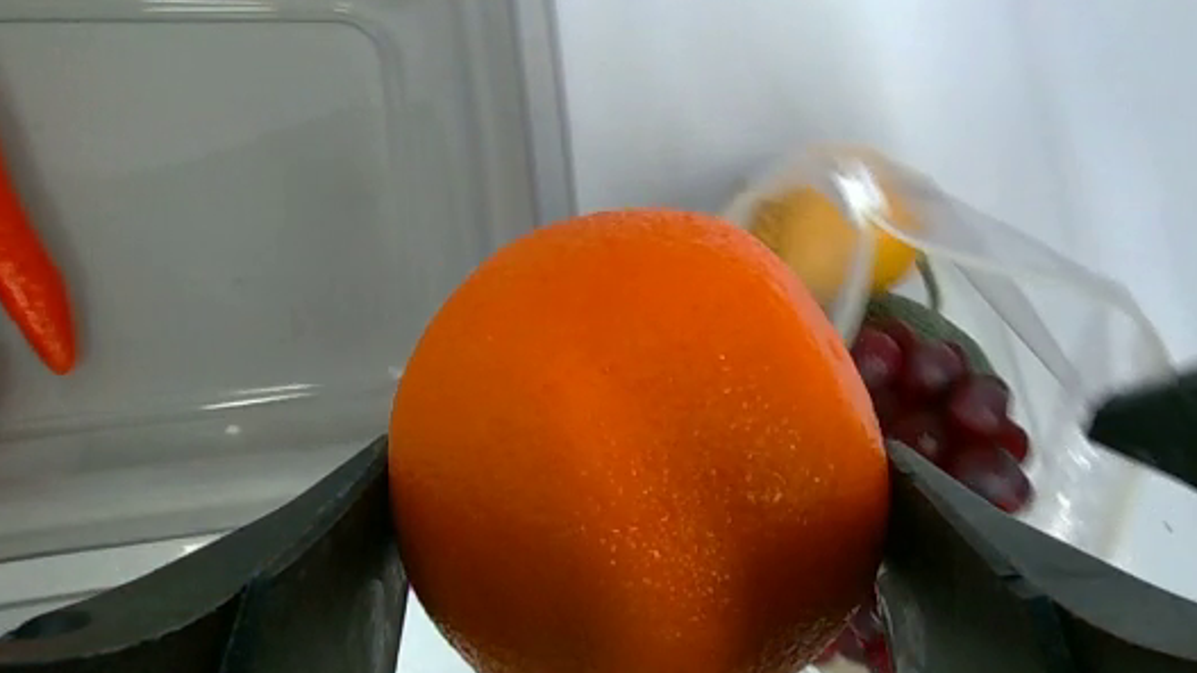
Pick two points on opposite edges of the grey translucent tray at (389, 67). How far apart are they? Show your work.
Physical size: about 24.4 cm
Opposite edges: (17, 181), (568, 181)
Size in pixels = 568 - 17 = 551 px
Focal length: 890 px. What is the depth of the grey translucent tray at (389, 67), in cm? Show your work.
Depth = focal length * physical size / size in pixels = 890 * 24.4 / 551 = 39.4 cm
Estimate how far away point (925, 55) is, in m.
0.51
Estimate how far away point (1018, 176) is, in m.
0.52
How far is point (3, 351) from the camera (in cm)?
37.4
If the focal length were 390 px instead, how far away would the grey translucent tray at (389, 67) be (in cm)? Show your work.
Depth = focal length * physical size / size in pixels = 390 * 24.4 / 551 = 17.3 cm
